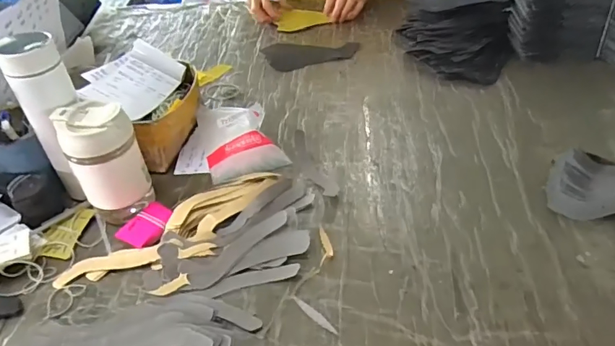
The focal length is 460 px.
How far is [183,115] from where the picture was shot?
701 mm

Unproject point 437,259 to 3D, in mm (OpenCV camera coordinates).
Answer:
(152, 101, 536)

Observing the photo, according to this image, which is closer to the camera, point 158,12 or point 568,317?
point 568,317

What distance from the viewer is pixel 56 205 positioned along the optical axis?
0.622 m

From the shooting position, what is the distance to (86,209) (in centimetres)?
62.6

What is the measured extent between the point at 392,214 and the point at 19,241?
46.2 centimetres

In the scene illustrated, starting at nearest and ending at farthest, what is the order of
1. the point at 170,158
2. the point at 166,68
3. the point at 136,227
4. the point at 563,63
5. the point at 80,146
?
the point at 80,146 → the point at 136,227 → the point at 170,158 → the point at 166,68 → the point at 563,63

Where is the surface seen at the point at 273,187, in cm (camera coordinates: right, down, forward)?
(-4.7, 2.0, 62.5)

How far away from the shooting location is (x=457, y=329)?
468 mm

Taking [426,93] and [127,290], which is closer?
[127,290]

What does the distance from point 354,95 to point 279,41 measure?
10.98 inches

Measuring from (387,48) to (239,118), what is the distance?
0.399 metres

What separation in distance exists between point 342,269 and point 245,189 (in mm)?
175

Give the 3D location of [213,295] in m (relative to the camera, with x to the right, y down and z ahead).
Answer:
(-0.105, 0.138, 0.514)

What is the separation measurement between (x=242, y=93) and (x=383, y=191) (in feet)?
1.184

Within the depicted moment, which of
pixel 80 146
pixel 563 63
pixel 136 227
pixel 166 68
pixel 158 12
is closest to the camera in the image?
pixel 80 146

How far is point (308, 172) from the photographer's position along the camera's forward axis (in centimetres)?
66.2

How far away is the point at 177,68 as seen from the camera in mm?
776

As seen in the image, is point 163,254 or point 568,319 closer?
point 568,319

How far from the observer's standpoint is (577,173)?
1.908 feet

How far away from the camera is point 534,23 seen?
0.844m

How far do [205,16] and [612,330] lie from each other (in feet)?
3.342

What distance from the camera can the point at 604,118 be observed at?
2.329ft
